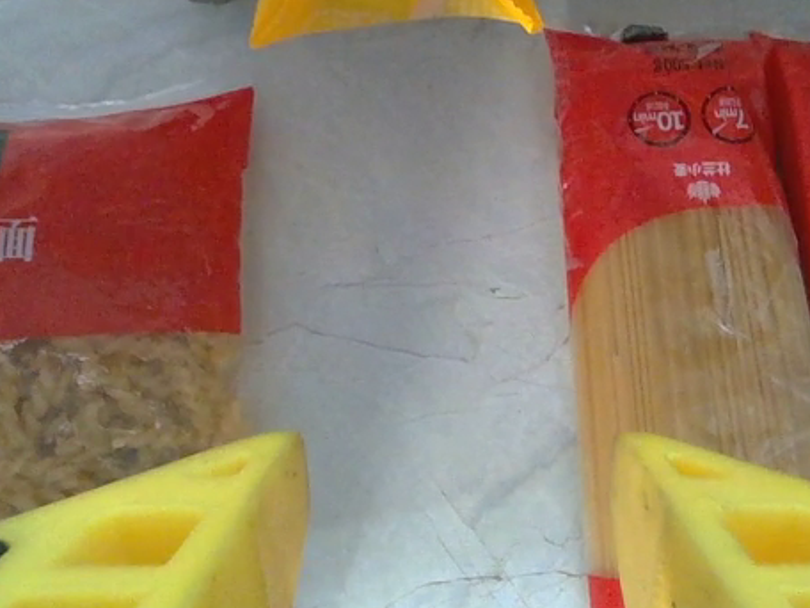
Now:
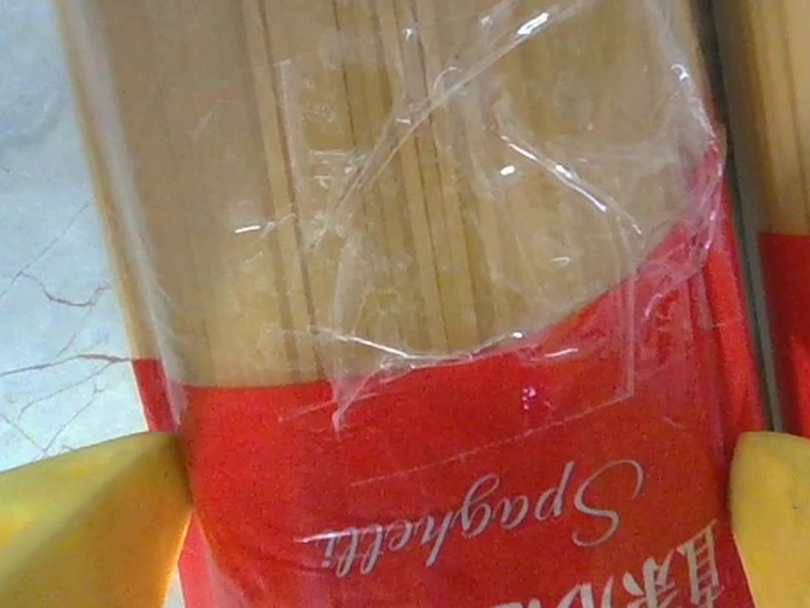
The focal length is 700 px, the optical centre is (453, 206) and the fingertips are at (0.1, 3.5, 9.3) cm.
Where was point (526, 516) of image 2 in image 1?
out of view
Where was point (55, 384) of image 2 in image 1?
[544, 584]
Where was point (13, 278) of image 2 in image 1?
[532, 528]
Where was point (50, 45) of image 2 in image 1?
[558, 426]
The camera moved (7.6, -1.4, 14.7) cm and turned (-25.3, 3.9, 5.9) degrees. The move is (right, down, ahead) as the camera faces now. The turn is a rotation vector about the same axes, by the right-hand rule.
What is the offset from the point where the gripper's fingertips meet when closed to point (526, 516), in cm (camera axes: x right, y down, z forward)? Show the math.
In image 1: out of view, so can't triangulate
Depth by eye: about 7.9 cm
Right of the camera = (x - centre x) * depth / focal length = (526 - 453) * 7.9 / 700 = 0.8 cm
Down from the camera = (y - centre y) * depth / focal length = (516 - 206) * 7.9 / 700 = 3.5 cm
Offset = (right, down, depth) - fingertips = (0.8, 3.5, 7.9) - (0.1, 3.5, 9.3) = (0.7, 0.0, -1.4) cm
Would closing now pinch that exact spot? yes
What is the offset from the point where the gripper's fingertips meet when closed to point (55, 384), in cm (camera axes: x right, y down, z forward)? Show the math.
In image 1: (544, 584)
Lens distortion: small
Corrected for the turn = (544, 584) rotated by (25.3, -3.9, -5.9) degrees = (506, 235)
Disparity in x = 506 - 55 = 451 px
Pixels from centre = 506 - 453 = 53 px
Depth = (focal length * move right - pixels from centre * move ahead) / disparity = (700 * 7.6 - 53 * 14.7) / 451 = (5320 - 779.1) / 451 = 4540.9 / 451 = 10.1 cm
Right of the camera = (x - centre x) * depth / focal length = (55 - 453) * 10.1 / 700 = -5.7 cm
Down from the camera = (y - centre y) * depth / focal length = (384 - 206) * 10.1 / 700 = 2.6 cm
Offset = (right, down, depth) - fingertips = (-5.7, 2.6, 10.1) - (0.1, 3.5, 9.3) = (-5.8, -0.9, 0.8) cm
Would closing now pinch that exact spot? no
